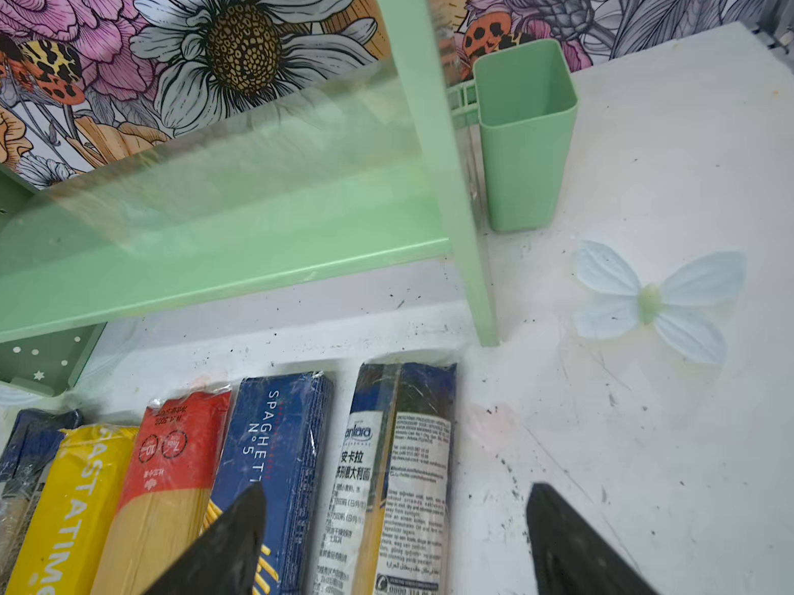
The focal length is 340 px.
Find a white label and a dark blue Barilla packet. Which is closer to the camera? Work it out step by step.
White label: at (415, 520), depth: about 19.4 cm
Dark blue Barilla packet: at (272, 441), depth: about 24.6 cm
Depths: 19.4 < 24.6
Closer: white label
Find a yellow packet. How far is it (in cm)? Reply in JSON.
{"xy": [56, 566], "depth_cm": 25.6}
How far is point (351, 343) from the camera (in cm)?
30.2
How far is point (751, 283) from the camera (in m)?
0.22
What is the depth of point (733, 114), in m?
0.29
